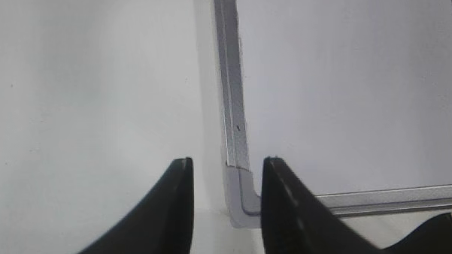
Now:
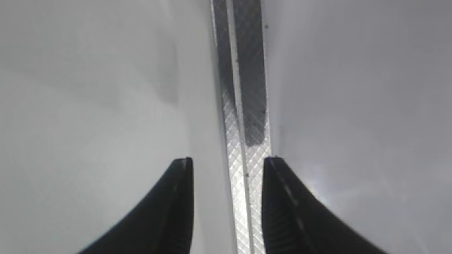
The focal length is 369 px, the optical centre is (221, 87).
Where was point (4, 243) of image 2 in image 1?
[67, 6]
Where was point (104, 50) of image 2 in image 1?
out of view
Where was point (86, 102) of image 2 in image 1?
out of view
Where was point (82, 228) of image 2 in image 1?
out of view
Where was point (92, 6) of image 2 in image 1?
out of view
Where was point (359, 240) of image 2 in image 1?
on the gripper
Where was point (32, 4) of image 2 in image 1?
out of view
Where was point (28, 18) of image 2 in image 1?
out of view
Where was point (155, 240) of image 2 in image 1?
on the gripper
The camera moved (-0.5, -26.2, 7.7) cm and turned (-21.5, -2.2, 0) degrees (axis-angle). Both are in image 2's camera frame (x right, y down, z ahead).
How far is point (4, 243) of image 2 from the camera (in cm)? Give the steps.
Same point in image 1: (67, 6)
Lens distortion: small
Corrected for the turn = (67, 6) rotated by (21.5, 2.2, 0) degrees = (58, -158)
Parallax in y = -158 - 243 = -401 px
Pixels from centre = -158 - 87 = -245 px
Depth = (focal length * move down - pixels from centre * move ahead) / parallax = (369 * (-26.2) - (-245) * 7.7) / (-401) = (-9667.8 - (-1886.5)) / (-401) = -7781.3 / (-401) = 19.4 cm
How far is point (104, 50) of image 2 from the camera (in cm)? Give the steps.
Same point in image 1: out of view, so can't triangulate
Estimated depth ≈ 15.8 cm
